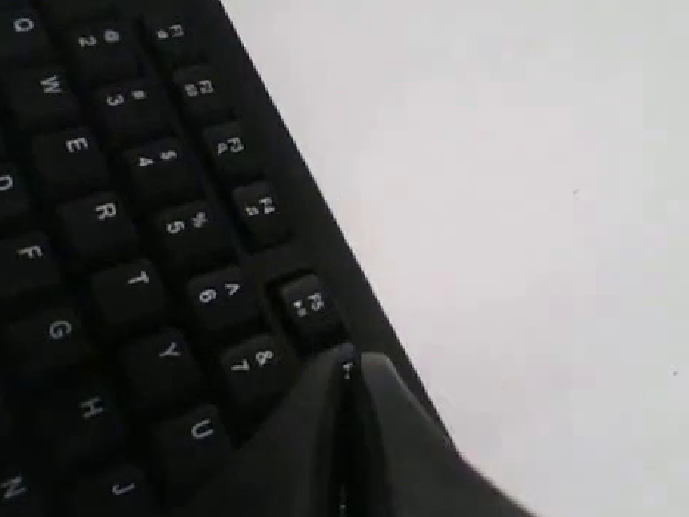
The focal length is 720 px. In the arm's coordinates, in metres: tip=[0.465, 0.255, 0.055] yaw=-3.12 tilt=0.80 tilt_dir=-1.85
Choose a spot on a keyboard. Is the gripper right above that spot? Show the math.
Keyboard: at (109, 259)
Going straight down, the gripper lands at: (252, 479)
Error right in the image ≈ -0.041 m
Error up in the image ≈ 0.046 m
Image right, in the arm's axes = (cos(yaw), sin(yaw)) = (cos(-3.12), sin(-3.12)) = (-1.000, -0.022)
Image up, in the arm's axes = (-sin(yaw), cos(yaw)) = (0.022, -1.000)
Move = error right · image right + error up · image up = -0.041 · (-1.000, -0.022) + 0.046 · (0.022, -1.000) = (0.042, -0.045) m
Target = tip + move = (0.465, 0.255) + (0.042, -0.045) = (0.507, 0.210) m
Length of the move = √(0.042² + (-0.045)²) = 0.062 m
Lined up (within 0.02 m)? 0.062 ≥ 0.02, so no
